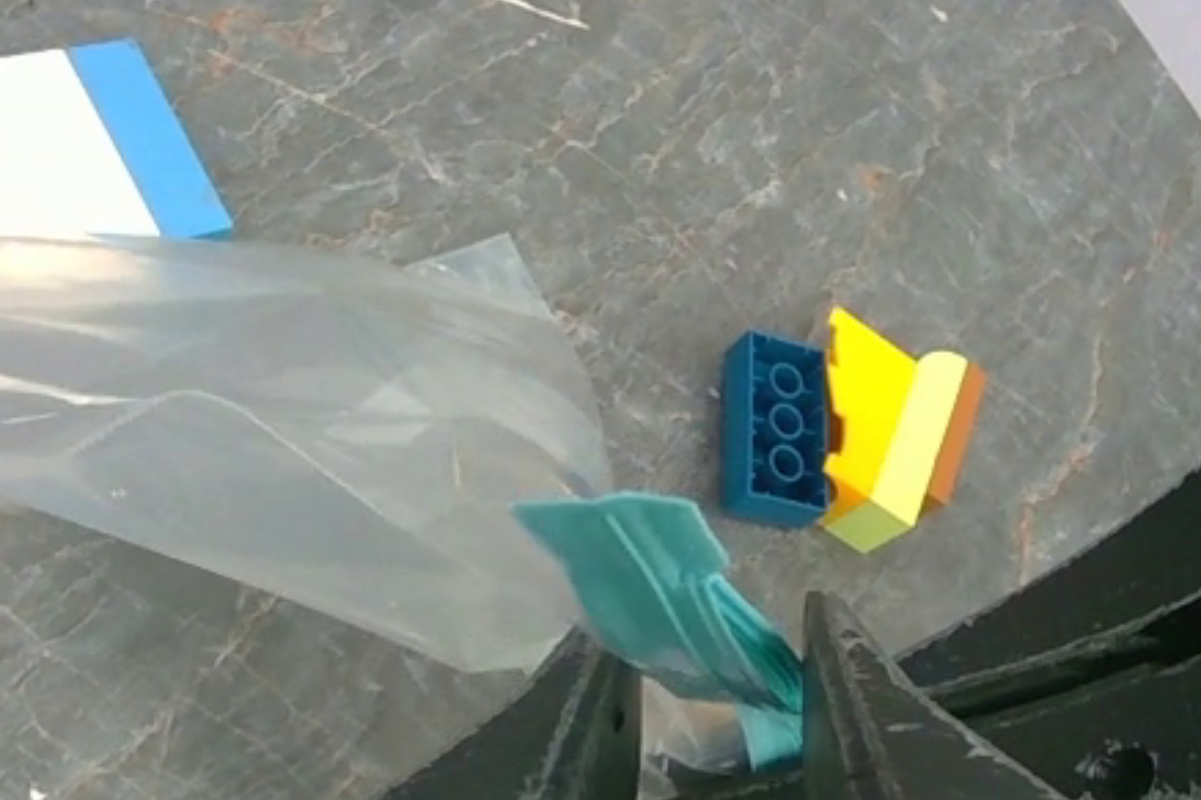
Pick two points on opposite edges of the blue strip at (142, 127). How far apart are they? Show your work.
Real span ≈ 6.3 cm
Endpoints: (99, 46), (201, 237)
Span in the image = √((201 − 99)² + (237 − 46)²) = 217 px
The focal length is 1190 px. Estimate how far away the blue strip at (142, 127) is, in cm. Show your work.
Distance = focal length × real span ÷ span in the image = 1190 × 6.3 ÷ 217 = 34.5 cm
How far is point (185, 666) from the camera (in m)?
0.314
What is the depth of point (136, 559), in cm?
31.8
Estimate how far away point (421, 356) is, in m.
0.373
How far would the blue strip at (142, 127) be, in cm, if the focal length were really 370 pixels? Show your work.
Distance = focal length × real span ÷ span in the image = 370 × 6.3 ÷ 217 = 10.7 cm
